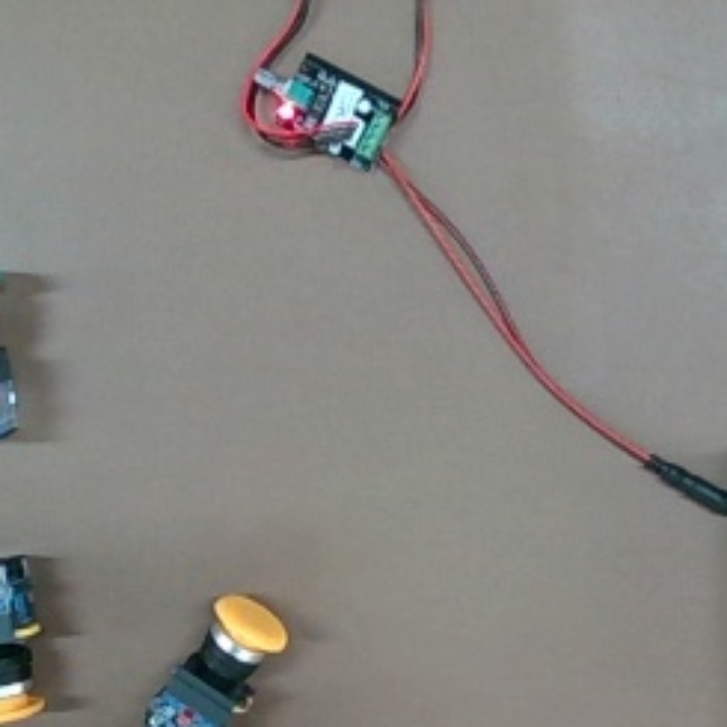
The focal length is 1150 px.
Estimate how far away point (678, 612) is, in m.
0.561
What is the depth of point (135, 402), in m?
0.554
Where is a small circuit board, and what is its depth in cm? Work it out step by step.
Location: (330, 96)
Edge pixels: (285, 86), (385, 138)
Size in the image = √((385 − 285)² + (138 − 86)²) = 113 px
Physical size ≈ 5.1 cm
Distance = focal length × physical size ÷ size in the image = 1150 × 5.1 ÷ 113 = 51.9 cm
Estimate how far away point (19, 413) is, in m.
0.557
